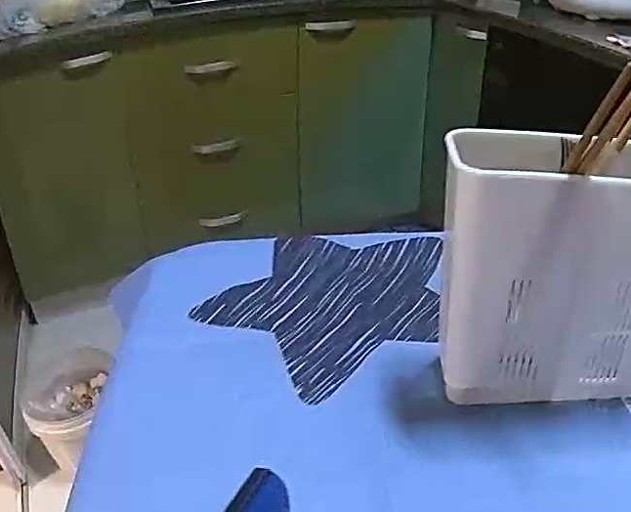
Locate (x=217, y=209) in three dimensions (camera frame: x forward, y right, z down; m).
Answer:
(1.731, -0.288, -0.135)

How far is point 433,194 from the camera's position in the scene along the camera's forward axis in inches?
73.33

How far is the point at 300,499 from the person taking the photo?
0.305m

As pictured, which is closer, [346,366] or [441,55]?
[346,366]

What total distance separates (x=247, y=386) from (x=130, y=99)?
127.8cm

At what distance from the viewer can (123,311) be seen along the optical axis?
55.0 centimetres

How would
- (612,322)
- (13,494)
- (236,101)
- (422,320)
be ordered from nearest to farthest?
1. (612,322)
2. (422,320)
3. (13,494)
4. (236,101)

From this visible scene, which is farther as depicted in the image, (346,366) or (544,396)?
(346,366)

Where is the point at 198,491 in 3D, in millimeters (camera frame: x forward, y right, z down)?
(315, -71, 127)

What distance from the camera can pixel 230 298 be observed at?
47.4 cm

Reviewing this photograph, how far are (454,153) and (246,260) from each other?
10.61 inches

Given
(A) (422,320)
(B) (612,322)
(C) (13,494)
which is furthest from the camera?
(C) (13,494)

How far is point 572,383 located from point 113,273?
1583 mm

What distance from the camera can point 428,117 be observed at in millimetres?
1765

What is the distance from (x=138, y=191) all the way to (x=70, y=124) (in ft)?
0.907

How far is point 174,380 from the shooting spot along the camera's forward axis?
396 millimetres

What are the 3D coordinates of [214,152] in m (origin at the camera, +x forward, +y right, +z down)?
(1.641, -0.288, -0.283)

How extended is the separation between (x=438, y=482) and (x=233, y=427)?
0.128m

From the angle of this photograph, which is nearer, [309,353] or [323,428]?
[323,428]

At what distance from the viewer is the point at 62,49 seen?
1.353 m

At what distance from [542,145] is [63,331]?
5.359ft

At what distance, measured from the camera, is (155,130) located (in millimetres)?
1545

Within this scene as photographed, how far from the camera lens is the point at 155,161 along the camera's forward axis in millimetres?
1593
